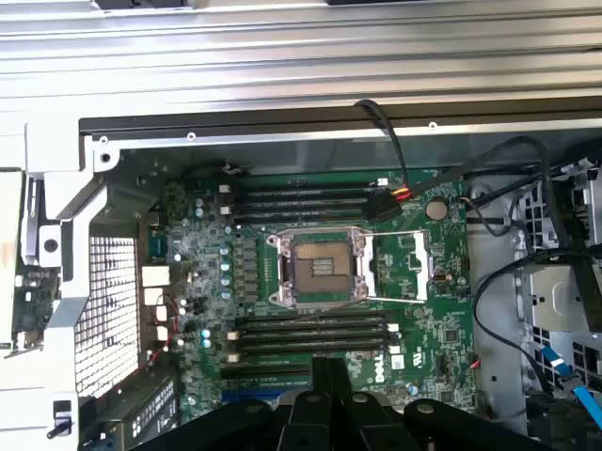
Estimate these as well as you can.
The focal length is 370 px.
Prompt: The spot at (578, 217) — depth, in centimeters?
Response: approx. 29.9 cm

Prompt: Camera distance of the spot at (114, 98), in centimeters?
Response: approx. 38.4 cm

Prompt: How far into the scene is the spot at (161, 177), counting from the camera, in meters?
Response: approx. 0.315 m

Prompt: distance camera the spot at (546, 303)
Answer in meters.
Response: approx. 0.283 m

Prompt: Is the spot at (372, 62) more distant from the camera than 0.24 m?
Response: yes

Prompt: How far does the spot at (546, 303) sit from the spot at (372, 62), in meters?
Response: approx. 0.276 m

